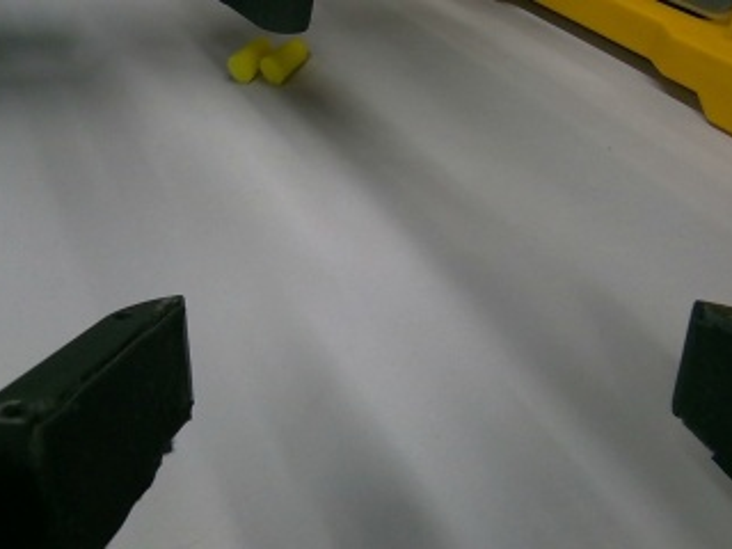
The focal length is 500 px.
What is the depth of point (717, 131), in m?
0.182
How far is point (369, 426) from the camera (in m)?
0.132
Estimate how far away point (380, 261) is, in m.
0.164
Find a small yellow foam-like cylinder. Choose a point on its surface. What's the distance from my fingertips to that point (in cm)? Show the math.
Where the fingertips would meet: pixel (420, 303), depth ≈ 11.2 cm
Small yellow foam-like cylinder: pixel (287, 60), depth ≈ 22.4 cm
Ahead = object depth − fingertip depth = 22.4 − 11.2 = 11.2 cm
Right of the fingertips ≈ -5.1 cm
Down from the fingertips ≈ -10.3 cm
Total distance = √(ahead² + right² + down²) = √(11.2² + (-5.1)² + (-10.3)²) = 16.0 cm
